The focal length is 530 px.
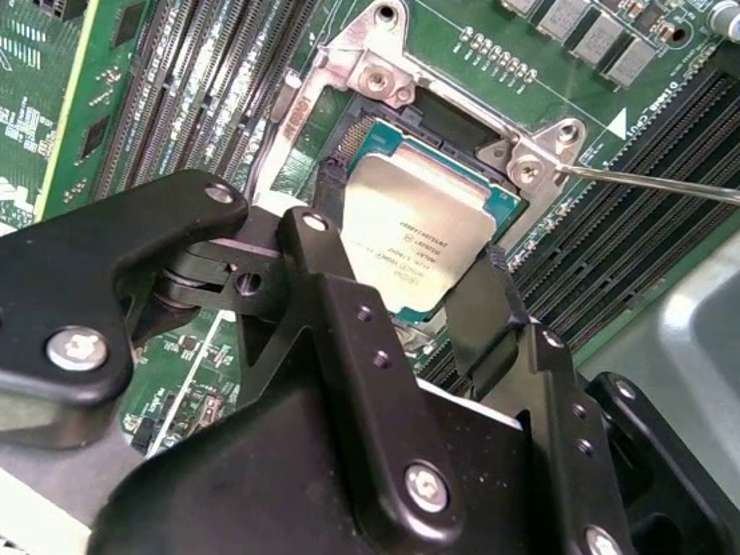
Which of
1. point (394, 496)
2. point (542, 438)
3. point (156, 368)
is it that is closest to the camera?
point (394, 496)

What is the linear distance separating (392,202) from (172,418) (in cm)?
13.3

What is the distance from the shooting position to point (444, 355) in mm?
185

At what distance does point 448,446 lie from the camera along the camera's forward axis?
3.15 inches

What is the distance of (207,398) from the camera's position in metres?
0.204

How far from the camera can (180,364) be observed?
7.65 inches

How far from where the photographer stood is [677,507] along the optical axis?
0.321ft

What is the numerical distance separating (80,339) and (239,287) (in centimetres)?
4.8

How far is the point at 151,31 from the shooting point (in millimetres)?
123

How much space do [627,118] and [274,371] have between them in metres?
0.111

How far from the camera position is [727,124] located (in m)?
0.134

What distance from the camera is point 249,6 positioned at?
121 millimetres

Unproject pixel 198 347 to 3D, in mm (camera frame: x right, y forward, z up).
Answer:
(-61, 189, -25)

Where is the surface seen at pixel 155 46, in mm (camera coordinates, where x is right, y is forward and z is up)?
(-52, 125, 56)

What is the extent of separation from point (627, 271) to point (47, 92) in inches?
6.76

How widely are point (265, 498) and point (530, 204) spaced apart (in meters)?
0.116

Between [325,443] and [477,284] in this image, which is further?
[477,284]

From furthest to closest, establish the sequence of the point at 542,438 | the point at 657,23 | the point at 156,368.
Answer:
the point at 156,368 > the point at 657,23 > the point at 542,438

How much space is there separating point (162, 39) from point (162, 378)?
0.408ft

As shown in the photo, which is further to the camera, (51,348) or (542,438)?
(542,438)

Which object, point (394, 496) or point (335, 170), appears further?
point (335, 170)

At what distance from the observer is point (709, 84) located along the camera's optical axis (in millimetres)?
128

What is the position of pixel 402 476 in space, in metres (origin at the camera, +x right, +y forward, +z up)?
(0.004, 0.063, -0.024)
